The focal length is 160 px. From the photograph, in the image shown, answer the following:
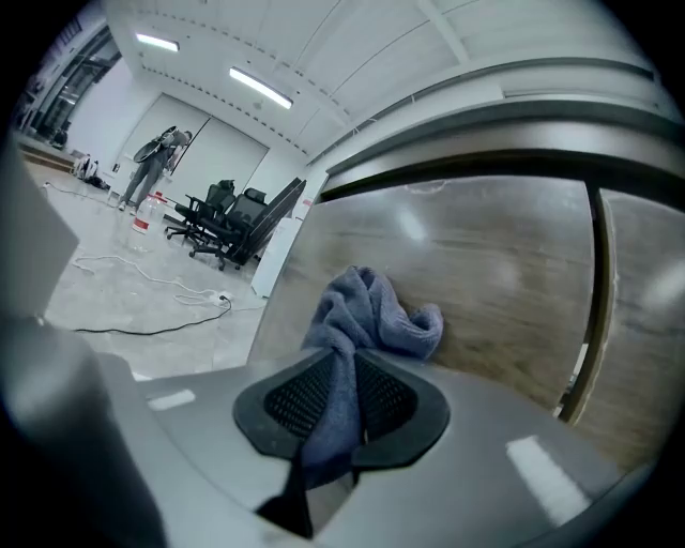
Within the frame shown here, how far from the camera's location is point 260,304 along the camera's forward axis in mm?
1249

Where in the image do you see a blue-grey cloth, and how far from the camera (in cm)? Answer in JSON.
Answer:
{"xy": [364, 316], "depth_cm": 10.4}

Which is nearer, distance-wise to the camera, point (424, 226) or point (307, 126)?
point (424, 226)

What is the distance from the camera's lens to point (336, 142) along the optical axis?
236.9cm

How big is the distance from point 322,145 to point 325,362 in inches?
143.47

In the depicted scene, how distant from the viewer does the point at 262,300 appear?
1359mm

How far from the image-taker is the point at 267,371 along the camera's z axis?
0.06m

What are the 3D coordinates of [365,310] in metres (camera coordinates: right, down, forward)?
(0.011, 0.027, 0.105)

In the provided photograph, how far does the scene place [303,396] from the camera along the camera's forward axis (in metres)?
0.07

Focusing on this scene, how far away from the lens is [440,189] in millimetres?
110

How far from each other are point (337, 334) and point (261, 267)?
162.8 cm

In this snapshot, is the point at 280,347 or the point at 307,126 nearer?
the point at 280,347

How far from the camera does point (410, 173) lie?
149mm

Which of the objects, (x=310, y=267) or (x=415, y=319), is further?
(x=310, y=267)

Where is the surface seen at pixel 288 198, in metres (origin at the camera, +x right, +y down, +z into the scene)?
(-0.930, -1.117, 2.267)

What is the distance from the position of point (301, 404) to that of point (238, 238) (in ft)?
6.83

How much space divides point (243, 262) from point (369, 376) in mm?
2584

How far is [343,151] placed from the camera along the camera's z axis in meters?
2.03
